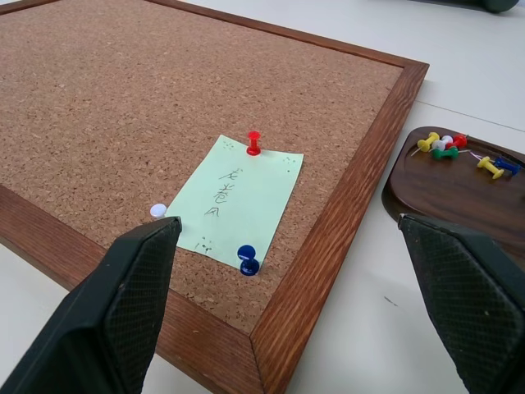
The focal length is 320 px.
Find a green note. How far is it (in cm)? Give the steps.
Pixel: (230, 204)
Endpoints: (188, 179), (280, 217)
Span in pixels = sqrt((280 - 188)^2 + (217 - 179)^2) = 100 px
Physical span ≈ 5.0 cm
Depth = focal length * physical span / span in pixels = 320 * 5.0 / 100 = 16.0 cm
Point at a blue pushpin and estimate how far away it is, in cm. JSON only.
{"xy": [250, 266], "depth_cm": 12.6}
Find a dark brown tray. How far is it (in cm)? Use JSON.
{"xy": [453, 190], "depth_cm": 17.2}
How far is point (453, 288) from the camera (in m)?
0.075
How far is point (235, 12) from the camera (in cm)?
39.3
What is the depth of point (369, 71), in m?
0.263
